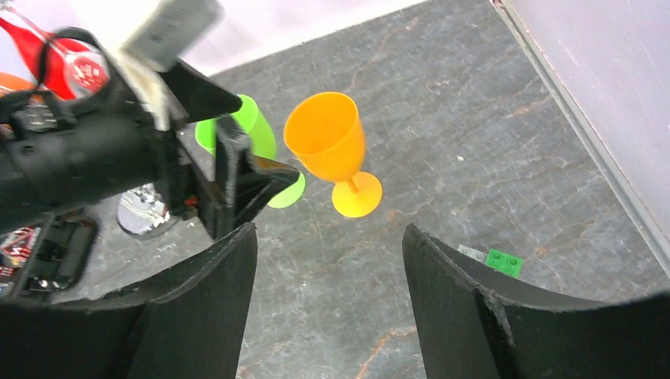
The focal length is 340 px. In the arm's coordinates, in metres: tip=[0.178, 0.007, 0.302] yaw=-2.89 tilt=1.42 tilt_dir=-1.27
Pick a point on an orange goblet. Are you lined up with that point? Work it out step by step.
Orange goblet: at (324, 137)
Where the gripper would land if lowered vertically: (410, 327)
Error right in the image ≈ -0.063 m
Error up in the image ≈ 0.195 m
Image right, in the arm's axes = (cos(yaw), sin(yaw)) = (cos(-2.89), sin(-2.89)) = (-0.969, -0.249)
Image up, in the arm's axes = (-sin(yaw), cos(yaw)) = (0.249, -0.969)
Move = error right × image right + error up × image up = -0.063 × (-0.969, -0.249) + 0.195 × (0.249, -0.969) = (0.110, -0.173) m
Target = tip + move = (0.178, 0.007) + (0.110, -0.173) = (0.288, -0.166) m
Length of the move = √(0.110² + (-0.173)²) = 0.205 m
Lined up (within 0.02 m)? 0.205 ≥ 0.02, so no
